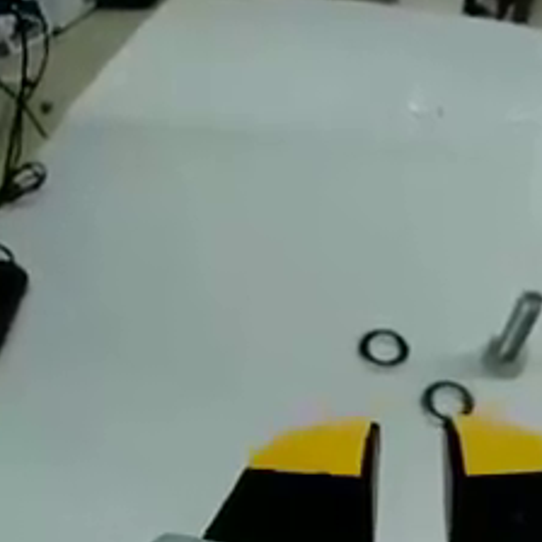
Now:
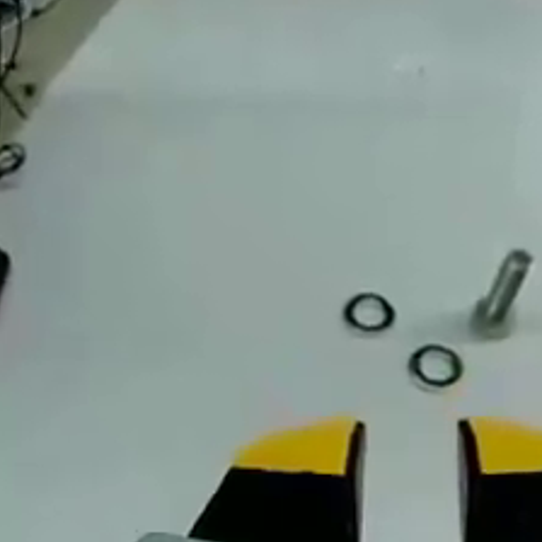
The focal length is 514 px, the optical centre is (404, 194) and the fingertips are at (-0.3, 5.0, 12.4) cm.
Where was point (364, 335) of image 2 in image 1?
[378, 369]
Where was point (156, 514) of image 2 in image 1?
[168, 522]
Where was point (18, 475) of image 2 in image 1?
[29, 484]
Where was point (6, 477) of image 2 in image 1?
[17, 485]
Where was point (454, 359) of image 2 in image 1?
[466, 395]
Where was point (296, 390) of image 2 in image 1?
[309, 411]
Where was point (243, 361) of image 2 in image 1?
[257, 388]
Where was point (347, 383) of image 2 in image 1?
[360, 411]
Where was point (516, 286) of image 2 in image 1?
[529, 326]
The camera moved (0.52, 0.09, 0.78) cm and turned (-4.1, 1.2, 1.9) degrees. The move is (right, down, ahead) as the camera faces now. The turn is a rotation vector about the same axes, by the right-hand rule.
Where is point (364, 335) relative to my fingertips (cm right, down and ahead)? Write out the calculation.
In image 1: (378, 369)
Lens distortion: small
Without the rotation = (378, 369) rotated by (4.1, -1.2, -1.9) degrees = (373, 330)
Shift in x = 373 - 364 = 9 px, too small to triangulate
Depth ~ 34.0 cm
Right of the camera ~ -2.8 cm
Down from the camera ~ 9.6 cm
From the fingertips = (right, down, depth) - fingertips = (-2.8, 9.6, 34.0) - (-0.3, 5.0, 12.4) = (-2.5, 4.6, 21.6) cm
Is that point where the fingertips would close? no
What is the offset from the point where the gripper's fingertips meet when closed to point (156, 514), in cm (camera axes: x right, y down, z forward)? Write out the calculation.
In image 1: (168, 522)
Lens distortion: too large to triangulate
Depth ~ 21.4 cm
Right of the camera ~ -13.5 cm
Down from the camera ~ 17.3 cm
From the fingertips = (right, down, depth) - fingertips = (-13.5, 17.3, 21.4) - (-0.3, 5.0, 12.4) = (-13.2, 12.3, 9.0) cm
Is that point where the fingertips would close? no
